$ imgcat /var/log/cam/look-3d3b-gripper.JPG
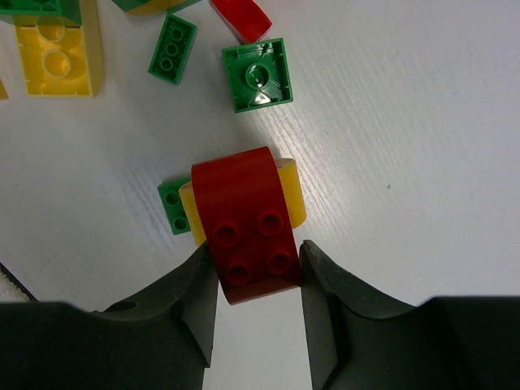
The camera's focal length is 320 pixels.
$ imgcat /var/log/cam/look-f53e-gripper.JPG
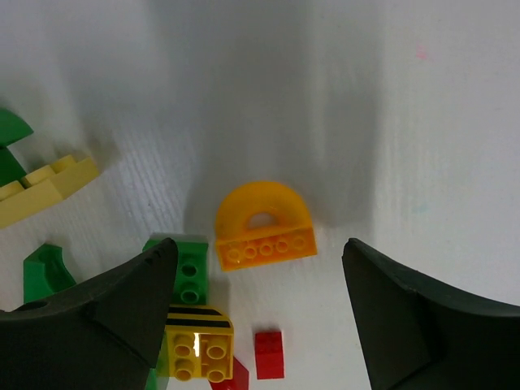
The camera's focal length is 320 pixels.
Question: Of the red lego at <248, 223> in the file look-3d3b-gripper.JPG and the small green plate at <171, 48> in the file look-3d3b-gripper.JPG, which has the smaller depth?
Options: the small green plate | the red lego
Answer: the red lego

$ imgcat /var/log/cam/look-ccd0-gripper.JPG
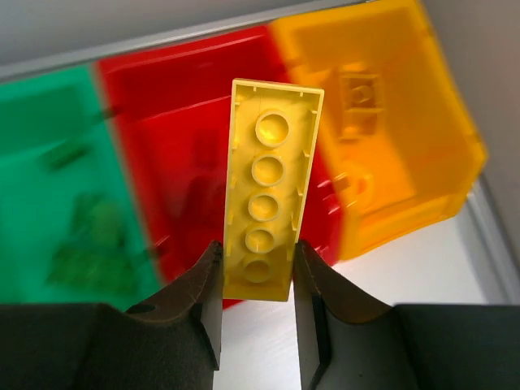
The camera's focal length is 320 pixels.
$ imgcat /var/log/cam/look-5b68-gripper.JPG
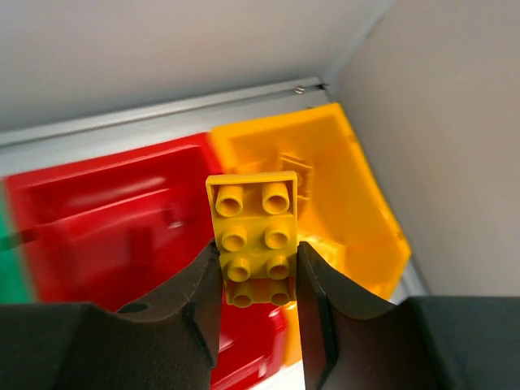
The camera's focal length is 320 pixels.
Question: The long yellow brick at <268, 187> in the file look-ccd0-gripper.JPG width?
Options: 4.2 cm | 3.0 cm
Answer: 3.0 cm

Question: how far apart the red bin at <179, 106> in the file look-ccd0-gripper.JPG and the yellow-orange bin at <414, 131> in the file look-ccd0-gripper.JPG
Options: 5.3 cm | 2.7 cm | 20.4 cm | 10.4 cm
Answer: 20.4 cm

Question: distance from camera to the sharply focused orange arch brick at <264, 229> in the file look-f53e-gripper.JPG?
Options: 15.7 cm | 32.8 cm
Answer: 15.7 cm

